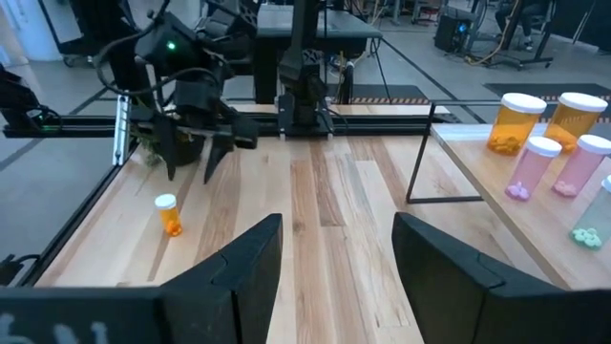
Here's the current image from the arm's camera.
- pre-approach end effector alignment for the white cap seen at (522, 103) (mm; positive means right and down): [+236, -7]
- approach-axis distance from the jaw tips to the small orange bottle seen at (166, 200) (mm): 287
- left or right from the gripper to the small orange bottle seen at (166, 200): left
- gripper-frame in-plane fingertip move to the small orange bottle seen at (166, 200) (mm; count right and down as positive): [-208, +127]
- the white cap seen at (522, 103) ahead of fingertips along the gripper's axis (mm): 267
